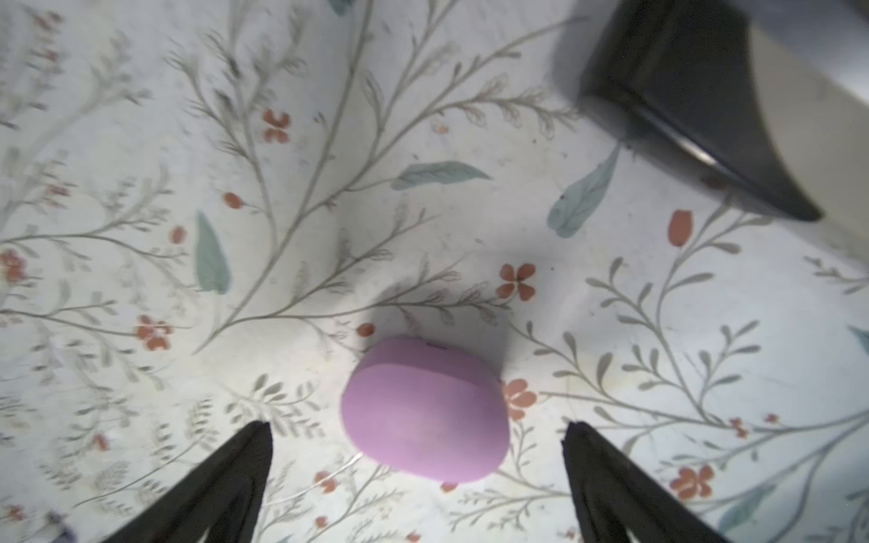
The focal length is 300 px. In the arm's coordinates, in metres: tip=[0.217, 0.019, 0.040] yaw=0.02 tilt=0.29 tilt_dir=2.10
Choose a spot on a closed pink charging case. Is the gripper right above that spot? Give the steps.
Closed pink charging case: at (426, 408)
Where the gripper would land: (426, 421)
Error right in the picture ≈ -0.001 m
Error up in the picture ≈ 0.005 m
Picture right, in the arm's axes = (cos(yaw), sin(yaw)) = (cos(0.02), sin(0.02)) = (1.000, 0.020)
Picture up, in the arm's axes = (-sin(yaw), cos(yaw)) = (-0.020, 1.000)
Move = error right · picture right + error up · picture up = -0.001 · (1.000, 0.020) + 0.005 · (-0.020, 1.000) = (-0.001, 0.005) m
New position = tip + move = (0.217, 0.019) + (-0.001, 0.005) = (0.216, 0.024) m
Distance to move = √((-0.001)² + 0.005²) = 0.005 m
Lined up (within 0.02 m)? 0.005 < 0.02, so yes
